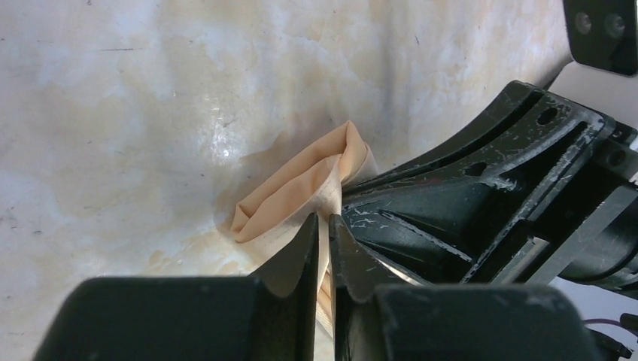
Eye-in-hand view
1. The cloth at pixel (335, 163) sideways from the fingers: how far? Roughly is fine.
5 mm right
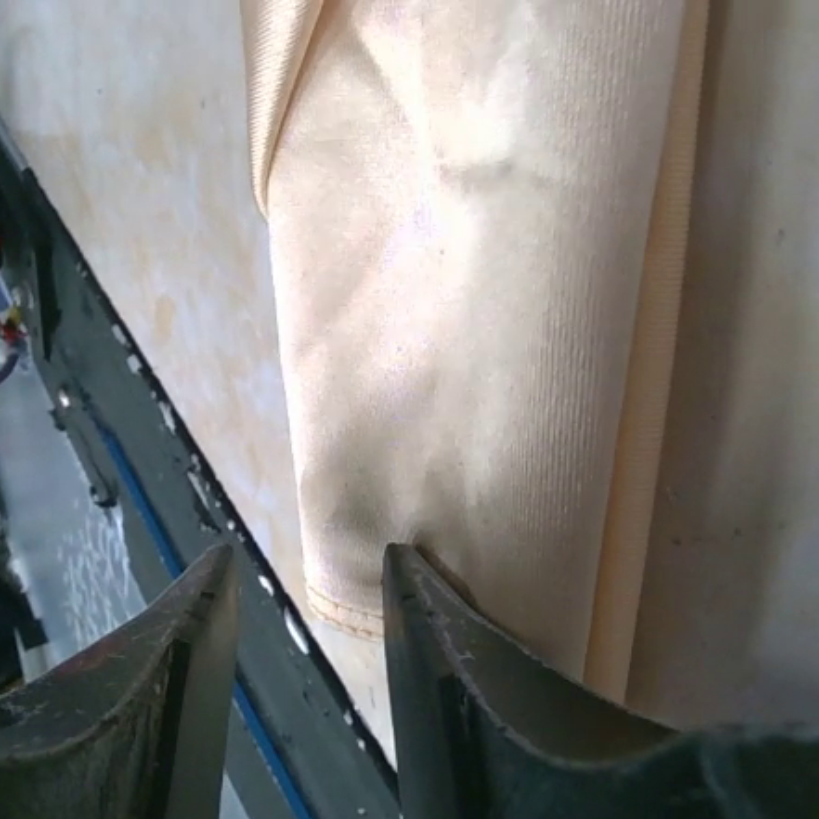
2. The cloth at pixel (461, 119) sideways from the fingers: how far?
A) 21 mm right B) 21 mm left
A
